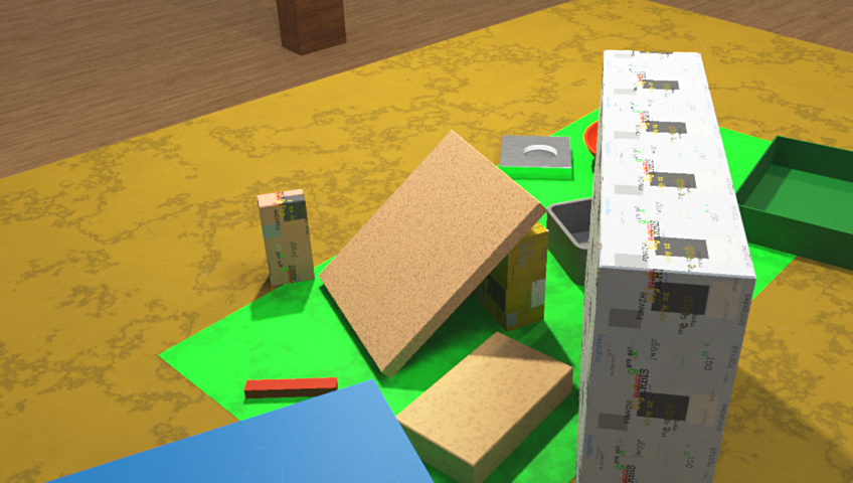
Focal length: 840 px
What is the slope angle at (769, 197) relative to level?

0°.

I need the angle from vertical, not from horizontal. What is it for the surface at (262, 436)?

90°.

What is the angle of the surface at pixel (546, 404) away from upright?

0°.

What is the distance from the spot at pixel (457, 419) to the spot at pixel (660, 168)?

206 mm.

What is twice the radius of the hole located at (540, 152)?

35 mm.

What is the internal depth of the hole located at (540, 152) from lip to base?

5 mm.

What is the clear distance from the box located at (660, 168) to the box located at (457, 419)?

5 mm.

